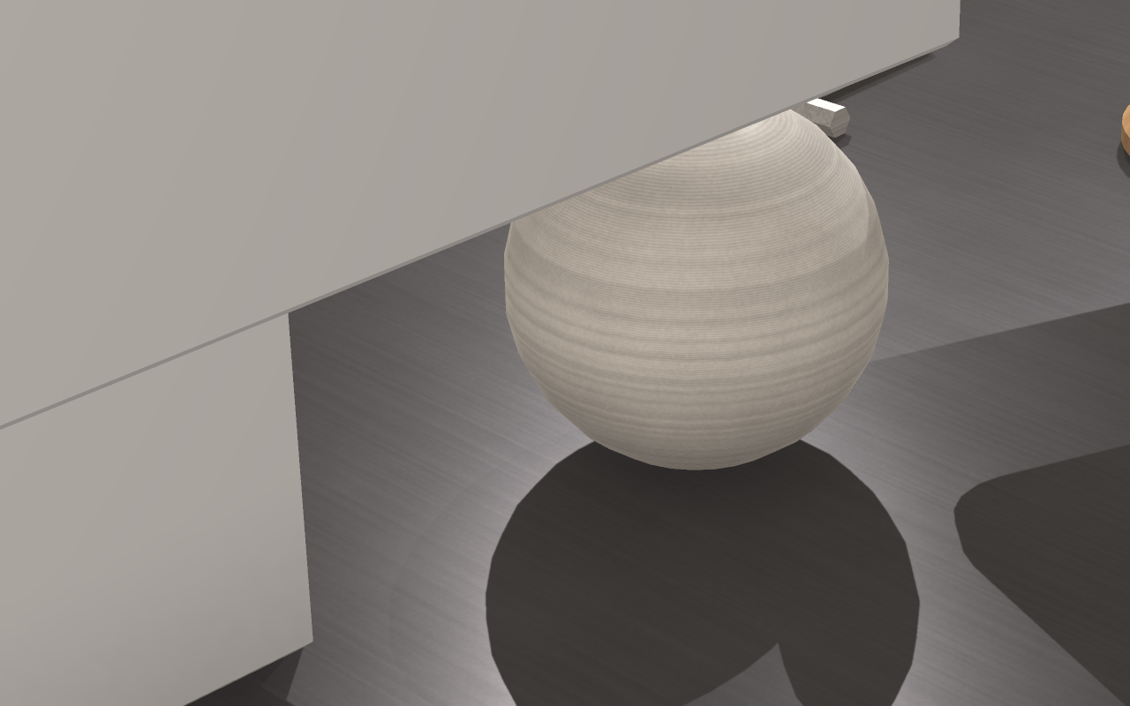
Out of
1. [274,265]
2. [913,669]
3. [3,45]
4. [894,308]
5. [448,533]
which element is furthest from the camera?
[894,308]

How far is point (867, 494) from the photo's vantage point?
1.775ft

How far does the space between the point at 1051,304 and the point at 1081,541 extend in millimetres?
94

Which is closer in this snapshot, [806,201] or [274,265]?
[274,265]

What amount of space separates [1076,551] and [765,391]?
0.061m

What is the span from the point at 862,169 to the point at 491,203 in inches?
15.05

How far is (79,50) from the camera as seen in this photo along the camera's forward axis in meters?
0.256

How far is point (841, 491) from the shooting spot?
1.779 ft

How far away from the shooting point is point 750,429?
524 millimetres

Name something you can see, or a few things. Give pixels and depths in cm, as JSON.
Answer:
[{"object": "ball", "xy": [704, 297], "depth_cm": 50.9}]

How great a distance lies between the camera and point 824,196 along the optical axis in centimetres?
51.9

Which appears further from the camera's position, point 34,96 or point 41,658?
point 41,658

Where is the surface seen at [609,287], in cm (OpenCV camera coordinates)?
(0.8, -1.1, 51.2)

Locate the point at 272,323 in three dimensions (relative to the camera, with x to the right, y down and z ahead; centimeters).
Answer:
(-4.5, -0.5, 46.1)

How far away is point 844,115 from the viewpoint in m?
0.688

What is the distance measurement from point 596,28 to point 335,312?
1.047 ft

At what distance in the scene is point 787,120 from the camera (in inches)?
20.77

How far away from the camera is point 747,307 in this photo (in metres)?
0.510
